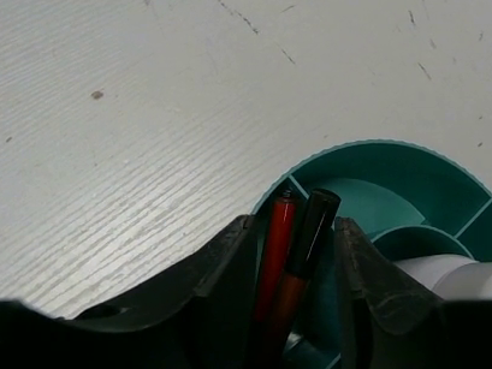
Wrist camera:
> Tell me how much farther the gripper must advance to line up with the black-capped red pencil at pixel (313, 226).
23 mm.
